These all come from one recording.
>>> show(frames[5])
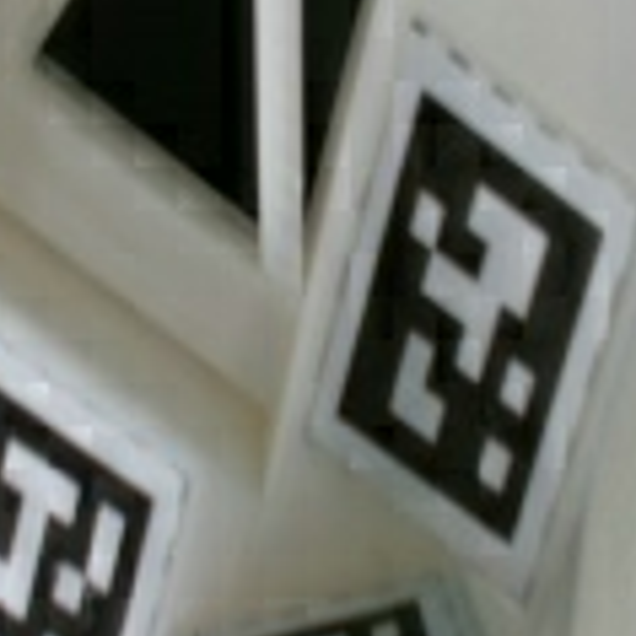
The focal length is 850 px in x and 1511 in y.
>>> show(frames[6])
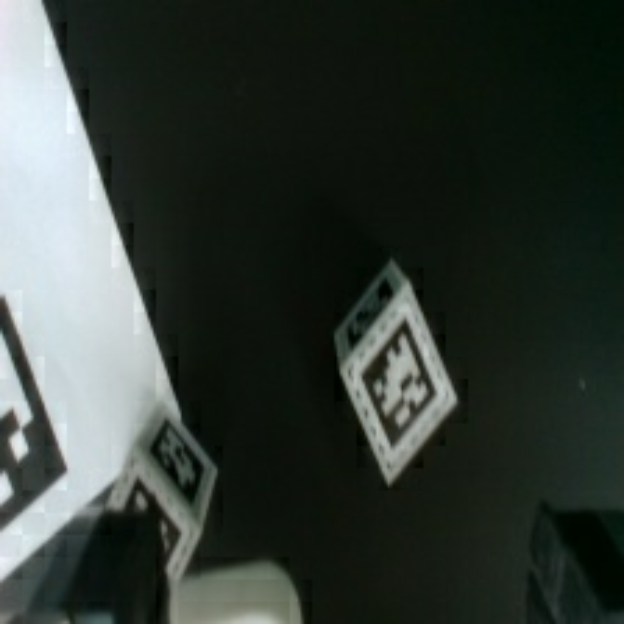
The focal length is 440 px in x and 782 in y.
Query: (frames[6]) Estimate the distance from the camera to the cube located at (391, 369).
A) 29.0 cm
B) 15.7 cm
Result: B)
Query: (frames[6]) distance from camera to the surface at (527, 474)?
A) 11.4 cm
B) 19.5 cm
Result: B)
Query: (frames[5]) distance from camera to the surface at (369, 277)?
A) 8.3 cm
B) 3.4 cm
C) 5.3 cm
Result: A)
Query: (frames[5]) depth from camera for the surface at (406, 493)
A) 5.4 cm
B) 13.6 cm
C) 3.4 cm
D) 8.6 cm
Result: D)
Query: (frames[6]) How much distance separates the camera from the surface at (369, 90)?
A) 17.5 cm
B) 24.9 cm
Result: A)
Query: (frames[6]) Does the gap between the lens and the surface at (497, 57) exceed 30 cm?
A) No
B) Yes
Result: A)
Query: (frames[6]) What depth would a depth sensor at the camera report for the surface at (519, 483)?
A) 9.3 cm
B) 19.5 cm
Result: B)
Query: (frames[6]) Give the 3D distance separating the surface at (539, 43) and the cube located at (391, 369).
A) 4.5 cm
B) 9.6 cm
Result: B)
